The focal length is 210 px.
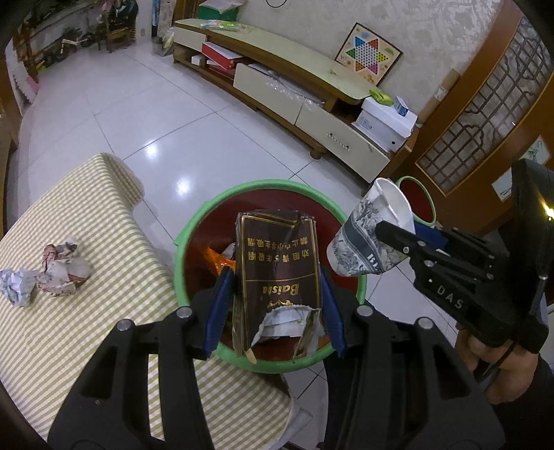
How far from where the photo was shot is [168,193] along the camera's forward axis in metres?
0.77

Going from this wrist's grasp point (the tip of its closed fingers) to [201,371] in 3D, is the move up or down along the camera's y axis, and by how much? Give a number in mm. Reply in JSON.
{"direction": "down", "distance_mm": 138}

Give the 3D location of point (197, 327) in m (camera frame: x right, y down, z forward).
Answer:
(-0.030, 0.042, 0.069)

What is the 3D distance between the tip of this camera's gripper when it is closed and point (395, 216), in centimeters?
11.2

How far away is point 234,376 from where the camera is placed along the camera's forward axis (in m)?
0.19

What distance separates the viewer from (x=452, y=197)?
93.0 cm

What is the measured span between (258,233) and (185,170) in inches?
33.01

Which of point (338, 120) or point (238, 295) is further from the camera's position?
point (338, 120)

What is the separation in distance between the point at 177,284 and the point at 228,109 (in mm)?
1157

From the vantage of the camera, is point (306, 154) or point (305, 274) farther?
point (306, 154)

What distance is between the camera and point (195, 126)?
97.9 cm

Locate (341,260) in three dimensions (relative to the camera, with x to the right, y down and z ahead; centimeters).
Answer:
(6.5, 4.3, 20.2)

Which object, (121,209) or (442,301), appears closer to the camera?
(442,301)

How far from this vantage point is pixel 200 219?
0.822 ft

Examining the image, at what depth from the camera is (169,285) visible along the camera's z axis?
0.22 meters

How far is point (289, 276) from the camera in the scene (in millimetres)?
111

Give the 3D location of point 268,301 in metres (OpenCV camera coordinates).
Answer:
(-0.004, 0.045, 0.107)

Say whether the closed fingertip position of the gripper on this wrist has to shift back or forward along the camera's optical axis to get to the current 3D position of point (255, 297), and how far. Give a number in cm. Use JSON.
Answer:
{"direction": "back", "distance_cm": 2.5}

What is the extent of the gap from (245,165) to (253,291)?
34.48 inches

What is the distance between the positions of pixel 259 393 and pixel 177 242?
0.684 feet

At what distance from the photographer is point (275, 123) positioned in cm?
113.3

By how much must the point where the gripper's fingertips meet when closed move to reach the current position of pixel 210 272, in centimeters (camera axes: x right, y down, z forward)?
(-9.2, 4.3, 15.1)

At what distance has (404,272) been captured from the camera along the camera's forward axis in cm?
87.9

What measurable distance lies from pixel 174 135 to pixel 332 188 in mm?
823

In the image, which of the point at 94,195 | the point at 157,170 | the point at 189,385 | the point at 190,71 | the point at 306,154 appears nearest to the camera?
the point at 189,385

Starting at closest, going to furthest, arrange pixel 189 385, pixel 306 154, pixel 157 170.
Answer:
1. pixel 189 385
2. pixel 157 170
3. pixel 306 154

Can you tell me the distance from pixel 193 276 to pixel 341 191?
2.937 ft
